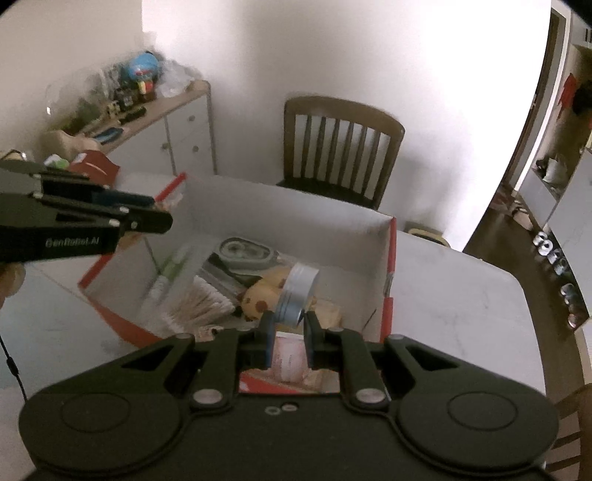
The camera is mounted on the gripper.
The distance from the camera to the pale bench at (463, 296) is 35.5 cm.
The image puts the spot at pixel (327, 296) at a depth of 34.6 cm.
The distance of the spot at pixel (54, 251) from the pale bench at (463, 296) is about 46.0 cm.
Of the round silver tin at (298, 292) and the spot at pixel (447, 340), the one sitting further away is the spot at pixel (447, 340).
Comparing the spot at pixel (54, 251) and the spot at pixel (103, 298), the smaller distance from the camera belongs to the spot at pixel (54, 251).
The spot at pixel (375, 33) lies at roughly 68.2 cm from the camera.
In camera coordinates, the spot at pixel (272, 54) has a depth of 83.3 cm.
The distance from the camera to the spot at pixel (98, 213) is 12.9 cm.
